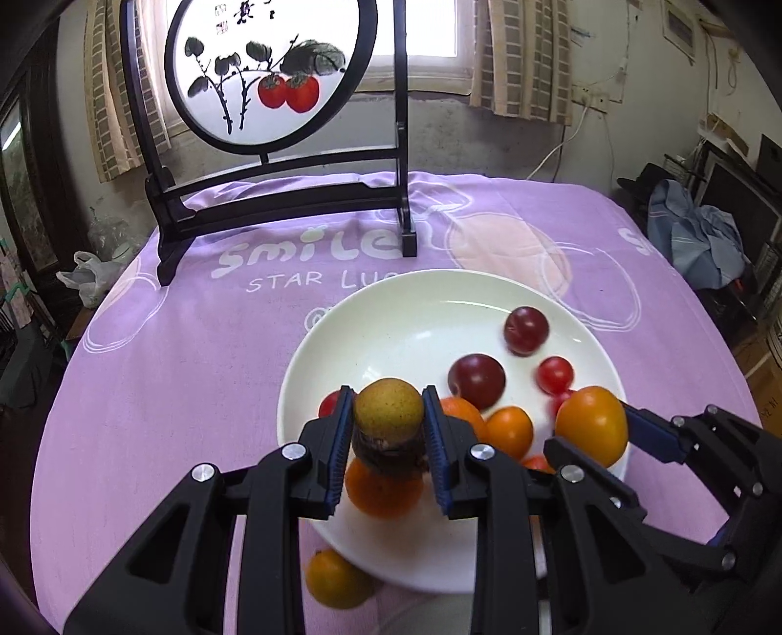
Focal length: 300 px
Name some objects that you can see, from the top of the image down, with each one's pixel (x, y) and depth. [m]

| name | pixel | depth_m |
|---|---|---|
| red cherry tomato | [272, 90] | 0.241 |
| red cherry tomato | [302, 94] | 0.241 |
| white plate | [411, 327] | 0.257 |
| red cherry tomato | [526, 329] | 0.220 |
| red cherry tomato | [554, 375] | 0.199 |
| red cherry tomato | [557, 401] | 0.190 |
| red cherry tomato | [327, 406] | 0.178 |

